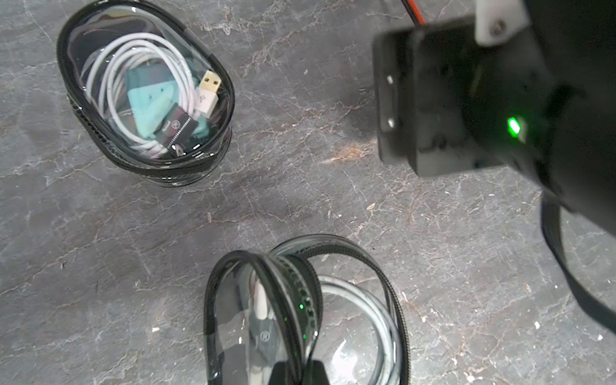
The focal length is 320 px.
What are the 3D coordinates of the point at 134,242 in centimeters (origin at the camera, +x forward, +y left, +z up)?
(19.1, 10.8, -3.0)

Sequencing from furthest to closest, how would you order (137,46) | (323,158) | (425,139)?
(323,158) → (137,46) → (425,139)

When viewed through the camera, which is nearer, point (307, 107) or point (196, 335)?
point (196, 335)

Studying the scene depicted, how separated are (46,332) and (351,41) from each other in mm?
271

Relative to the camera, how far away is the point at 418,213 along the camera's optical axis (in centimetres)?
23.2

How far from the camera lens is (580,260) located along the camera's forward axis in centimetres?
25.1

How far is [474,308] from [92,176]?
27.1 cm

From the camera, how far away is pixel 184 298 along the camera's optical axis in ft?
0.625

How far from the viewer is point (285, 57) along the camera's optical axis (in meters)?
0.236

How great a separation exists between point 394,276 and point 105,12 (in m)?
0.234

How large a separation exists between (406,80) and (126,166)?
158 mm

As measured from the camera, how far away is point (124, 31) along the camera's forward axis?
7.08 inches

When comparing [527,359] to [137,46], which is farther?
[527,359]

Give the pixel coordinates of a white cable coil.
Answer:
(380,320)

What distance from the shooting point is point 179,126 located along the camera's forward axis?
0.566ft

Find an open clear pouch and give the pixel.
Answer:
[358,343]

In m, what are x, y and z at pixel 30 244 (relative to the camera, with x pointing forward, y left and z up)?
(0.180, 0.165, -0.029)

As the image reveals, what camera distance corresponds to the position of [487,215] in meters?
0.243

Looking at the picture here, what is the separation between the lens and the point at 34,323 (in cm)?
17.2
